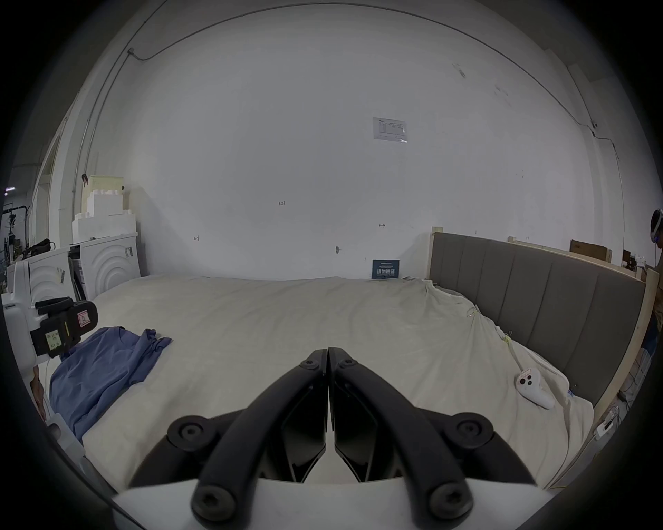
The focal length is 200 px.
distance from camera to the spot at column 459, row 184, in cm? 109.2
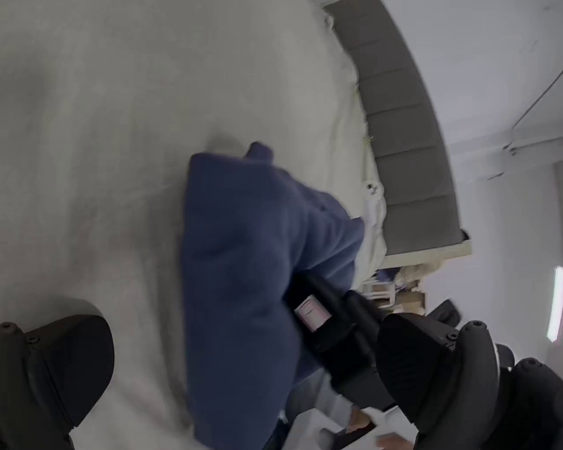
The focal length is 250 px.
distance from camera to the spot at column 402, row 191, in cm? 76.3
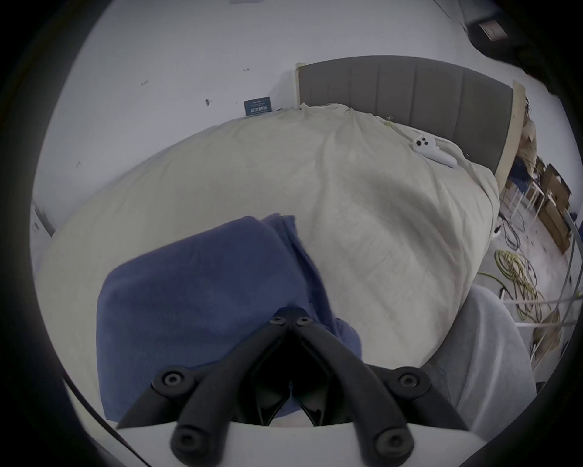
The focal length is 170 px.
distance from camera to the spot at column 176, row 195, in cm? 27.9
